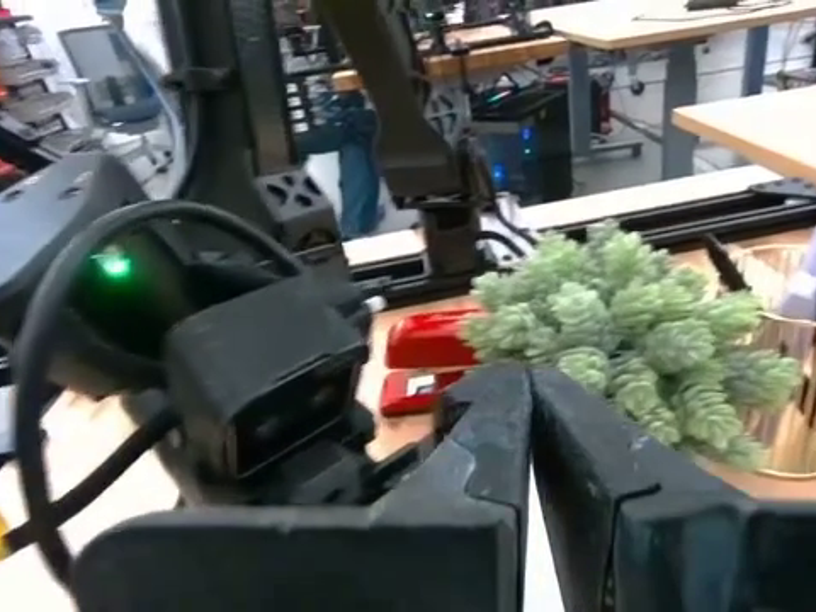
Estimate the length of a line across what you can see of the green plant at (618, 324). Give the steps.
True size ≈ 13.0 cm
Edges: (504, 272), (787, 401)
Apparent size = √((787 − 504)² + (401 − 272)²) = 311 px
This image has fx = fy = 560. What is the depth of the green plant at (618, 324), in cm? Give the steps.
Distance = focal length × true size / apparent size = 560 × 13.0 / 311 = 23.4 cm
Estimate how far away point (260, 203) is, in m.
0.246
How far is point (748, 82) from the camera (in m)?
2.716
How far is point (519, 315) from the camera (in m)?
0.233
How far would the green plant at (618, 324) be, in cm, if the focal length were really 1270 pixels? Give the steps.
Distance = focal length × true size / apparent size = 1270 × 13.0 / 311 = 53.1 cm
